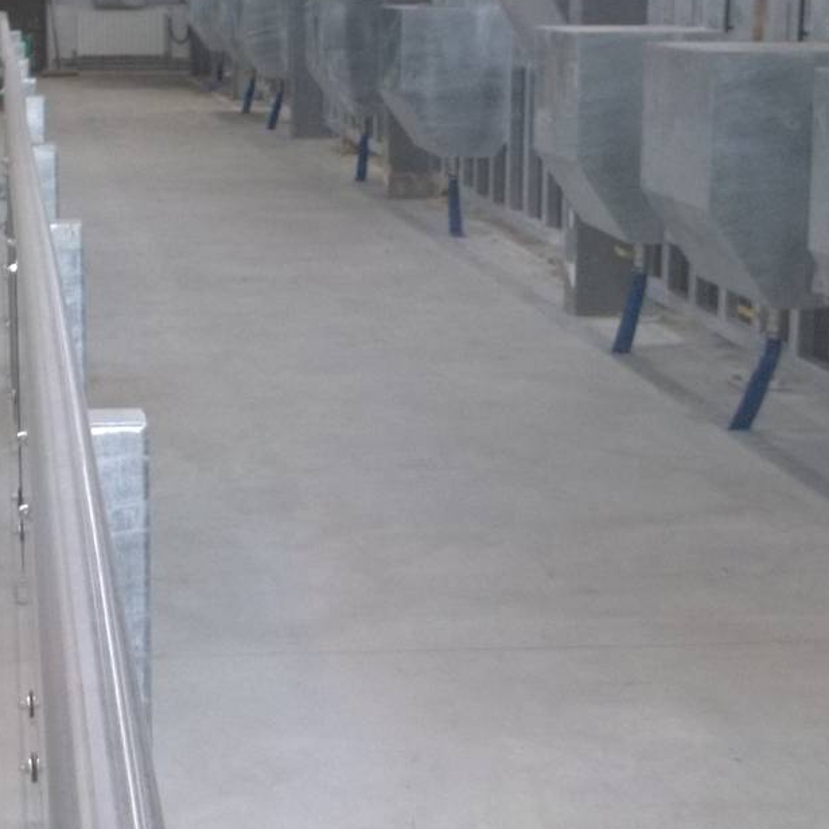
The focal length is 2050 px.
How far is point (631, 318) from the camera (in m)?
7.838
